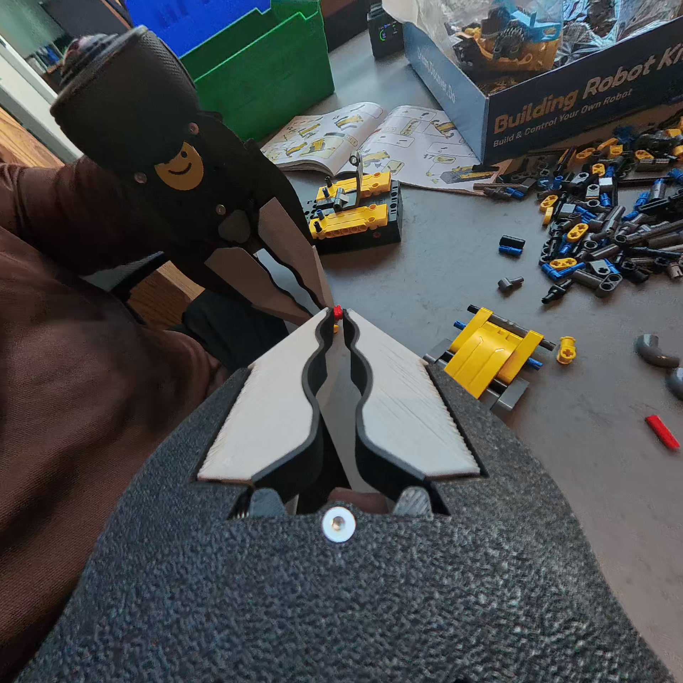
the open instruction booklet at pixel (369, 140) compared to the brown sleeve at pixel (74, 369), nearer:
the brown sleeve
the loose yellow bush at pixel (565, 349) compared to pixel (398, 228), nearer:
the loose yellow bush at pixel (565, 349)
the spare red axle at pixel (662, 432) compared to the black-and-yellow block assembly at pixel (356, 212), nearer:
the spare red axle
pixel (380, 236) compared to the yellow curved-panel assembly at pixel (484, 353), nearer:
the yellow curved-panel assembly at pixel (484, 353)
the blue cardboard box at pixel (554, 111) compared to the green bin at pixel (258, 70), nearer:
the blue cardboard box
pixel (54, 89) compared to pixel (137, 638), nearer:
pixel (137, 638)
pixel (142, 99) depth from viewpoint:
8.9 cm
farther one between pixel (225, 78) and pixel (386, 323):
pixel (225, 78)
